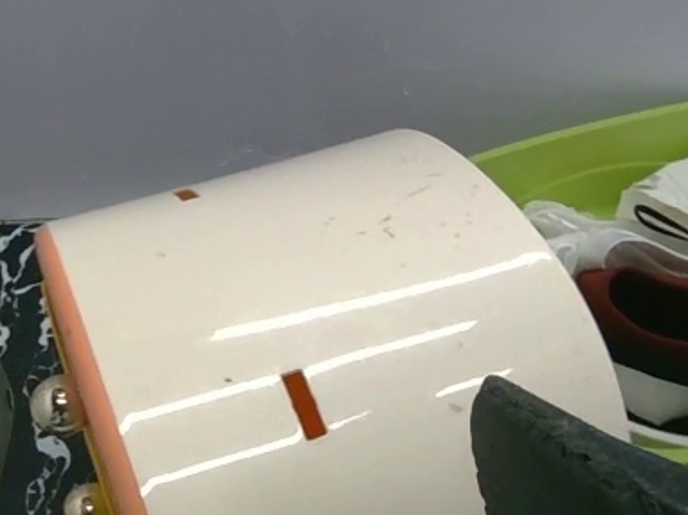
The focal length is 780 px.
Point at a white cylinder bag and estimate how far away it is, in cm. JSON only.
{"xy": [296, 299], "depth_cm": 26.0}
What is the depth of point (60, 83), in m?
0.623
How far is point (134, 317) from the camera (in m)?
0.254
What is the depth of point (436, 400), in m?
0.247
